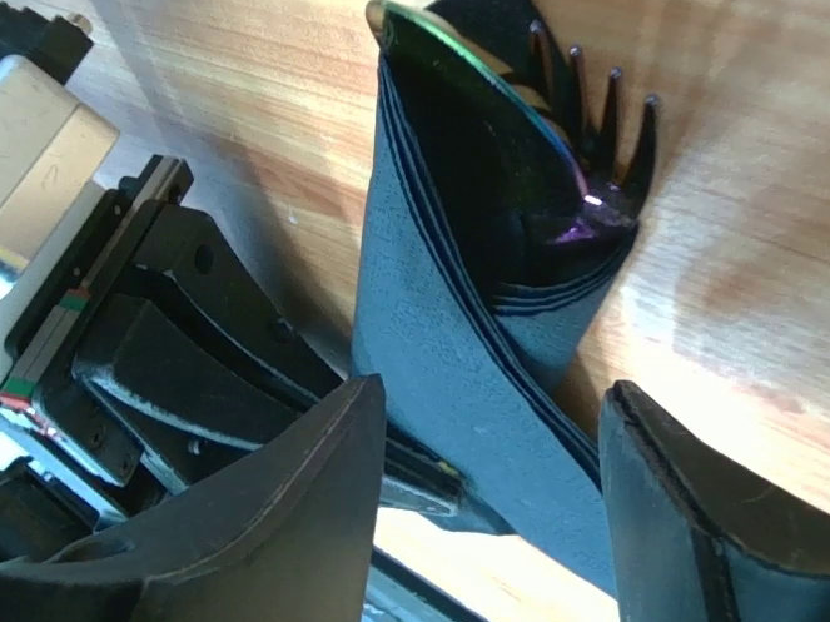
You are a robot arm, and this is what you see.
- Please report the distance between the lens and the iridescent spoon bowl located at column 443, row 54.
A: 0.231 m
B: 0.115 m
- B: 0.115 m
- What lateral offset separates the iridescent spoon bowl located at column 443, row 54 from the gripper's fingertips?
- 0.006 m to the left
